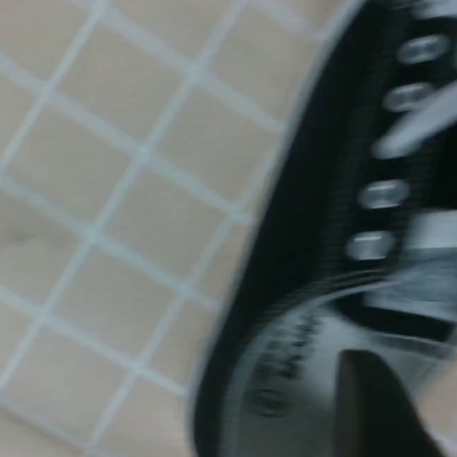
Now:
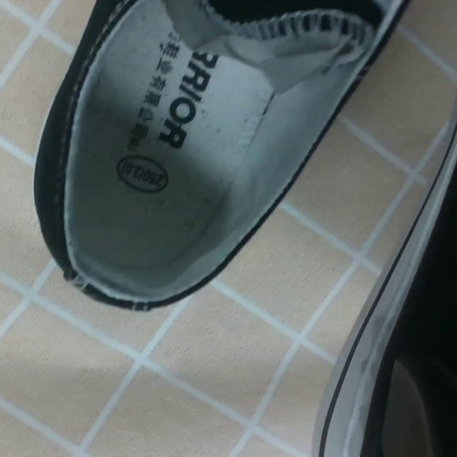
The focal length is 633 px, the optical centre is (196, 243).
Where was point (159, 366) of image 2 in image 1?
out of view
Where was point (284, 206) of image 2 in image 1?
hidden
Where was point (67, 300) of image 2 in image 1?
out of view
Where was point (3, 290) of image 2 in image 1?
out of view
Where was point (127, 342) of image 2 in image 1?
out of view
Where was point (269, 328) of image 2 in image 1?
out of view
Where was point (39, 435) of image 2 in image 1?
out of view
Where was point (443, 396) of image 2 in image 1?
on the gripper
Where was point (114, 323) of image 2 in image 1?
out of view
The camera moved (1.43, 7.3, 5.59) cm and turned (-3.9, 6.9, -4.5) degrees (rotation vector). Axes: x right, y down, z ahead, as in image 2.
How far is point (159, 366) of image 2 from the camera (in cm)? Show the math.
Same point in image 1: out of view, so can't triangulate
Estimated depth ≈ 23.7 cm
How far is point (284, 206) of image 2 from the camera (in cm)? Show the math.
Same point in image 1: hidden, so can't triangulate
Estimated depth ≈ 23.9 cm
